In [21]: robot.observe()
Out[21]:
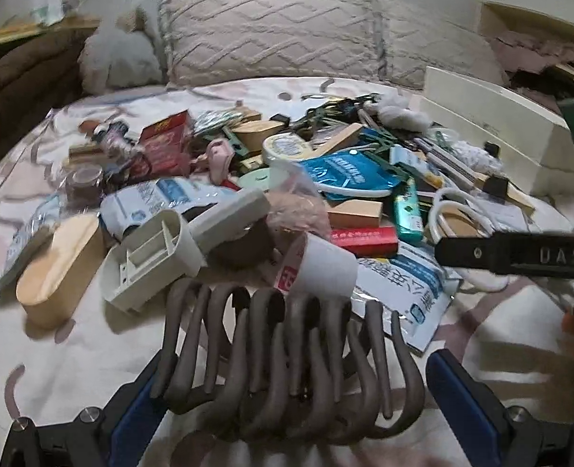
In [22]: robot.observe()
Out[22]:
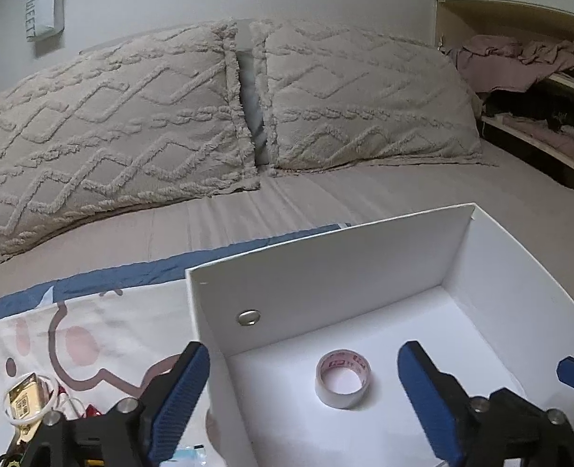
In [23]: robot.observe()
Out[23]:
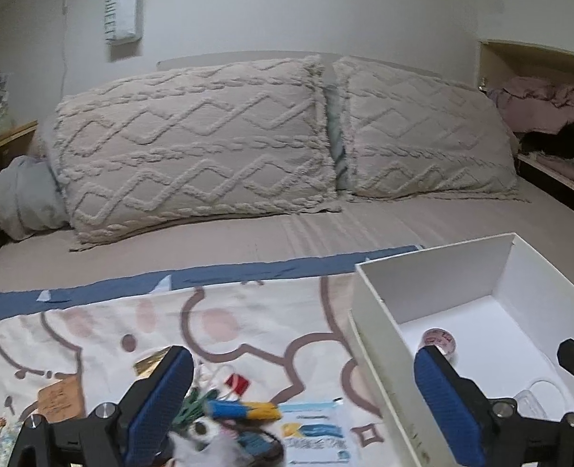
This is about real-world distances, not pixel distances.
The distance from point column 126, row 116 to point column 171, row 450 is 24.4 in.
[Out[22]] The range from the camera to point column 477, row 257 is 9.6 in.
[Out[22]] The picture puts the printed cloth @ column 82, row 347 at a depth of 9.1 in.
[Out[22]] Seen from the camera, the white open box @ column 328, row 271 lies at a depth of 9.1 in.
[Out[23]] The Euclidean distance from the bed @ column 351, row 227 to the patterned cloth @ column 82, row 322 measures 21.0 in.
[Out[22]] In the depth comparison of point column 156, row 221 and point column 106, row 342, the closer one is point column 106, row 342.
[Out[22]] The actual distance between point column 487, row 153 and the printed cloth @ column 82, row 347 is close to 43.3 in.
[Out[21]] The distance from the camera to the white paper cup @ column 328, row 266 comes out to 5.1 in.
